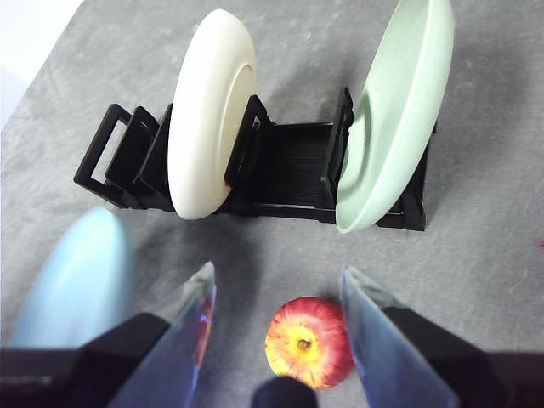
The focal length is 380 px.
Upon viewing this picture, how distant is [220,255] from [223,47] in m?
0.222

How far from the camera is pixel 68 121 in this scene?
694 mm

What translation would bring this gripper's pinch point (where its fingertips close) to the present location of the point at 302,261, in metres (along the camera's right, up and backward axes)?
(0.024, -0.033, -0.250)

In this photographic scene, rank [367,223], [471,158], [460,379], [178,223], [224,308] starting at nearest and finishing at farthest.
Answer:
1. [460,379]
2. [367,223]
3. [471,158]
4. [224,308]
5. [178,223]

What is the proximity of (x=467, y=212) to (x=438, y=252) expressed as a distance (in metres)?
0.044

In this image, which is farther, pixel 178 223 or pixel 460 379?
pixel 178 223

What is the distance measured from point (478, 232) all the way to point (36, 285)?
17.18 inches

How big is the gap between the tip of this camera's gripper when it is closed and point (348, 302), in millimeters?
28

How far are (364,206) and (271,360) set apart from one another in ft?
0.461

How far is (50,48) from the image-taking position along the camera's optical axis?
2.878 ft

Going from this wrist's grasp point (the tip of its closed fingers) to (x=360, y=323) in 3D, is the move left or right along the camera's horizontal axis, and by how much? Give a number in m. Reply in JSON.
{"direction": "right", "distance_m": 0.023}

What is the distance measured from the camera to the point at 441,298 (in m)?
0.316

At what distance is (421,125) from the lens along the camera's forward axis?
8.71 inches

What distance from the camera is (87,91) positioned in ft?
2.339

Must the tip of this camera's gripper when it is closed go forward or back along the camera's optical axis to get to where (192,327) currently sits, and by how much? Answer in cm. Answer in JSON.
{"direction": "back", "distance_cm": 3.0}

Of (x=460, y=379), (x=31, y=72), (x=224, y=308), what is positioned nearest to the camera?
(x=460, y=379)

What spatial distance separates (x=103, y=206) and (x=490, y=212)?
1.600 ft

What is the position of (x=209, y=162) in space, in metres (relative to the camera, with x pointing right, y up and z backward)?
(-0.057, 0.033, -0.316)

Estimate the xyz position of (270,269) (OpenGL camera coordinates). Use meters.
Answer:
(-0.008, -0.068, -0.395)

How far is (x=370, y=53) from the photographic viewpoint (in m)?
0.466

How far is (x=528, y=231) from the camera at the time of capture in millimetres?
311

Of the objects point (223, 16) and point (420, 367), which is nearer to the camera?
point (420, 367)

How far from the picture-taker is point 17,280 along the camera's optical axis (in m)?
0.559

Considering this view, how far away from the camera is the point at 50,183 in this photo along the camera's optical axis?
0.630 meters

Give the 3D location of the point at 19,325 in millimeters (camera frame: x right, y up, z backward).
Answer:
(-261, -124, -388)

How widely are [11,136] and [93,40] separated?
25.4 cm

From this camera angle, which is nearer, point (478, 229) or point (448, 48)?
point (448, 48)
